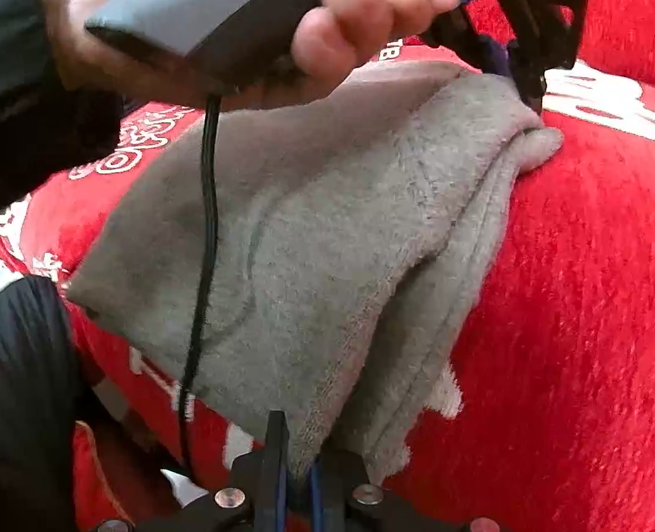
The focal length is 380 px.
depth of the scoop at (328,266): Not visible
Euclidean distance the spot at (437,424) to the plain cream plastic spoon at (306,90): Not in the image
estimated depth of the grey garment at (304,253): 13.4 centimetres
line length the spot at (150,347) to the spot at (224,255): 5.7 centimetres
